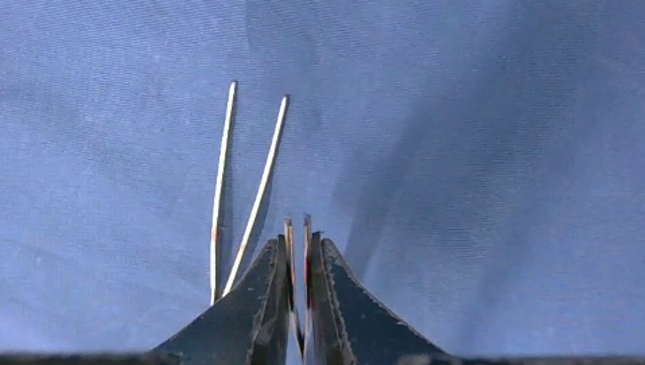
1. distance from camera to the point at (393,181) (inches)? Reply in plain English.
It's roughly 6.5 inches from the lens.
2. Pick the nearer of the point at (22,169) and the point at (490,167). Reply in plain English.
The nearer one is the point at (490,167).
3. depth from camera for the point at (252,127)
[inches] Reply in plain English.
That's 6.5 inches.
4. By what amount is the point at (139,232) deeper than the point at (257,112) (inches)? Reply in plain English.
Depth difference is 1.0 inches.
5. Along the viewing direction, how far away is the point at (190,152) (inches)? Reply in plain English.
The camera is 6.8 inches from the point at (190,152).
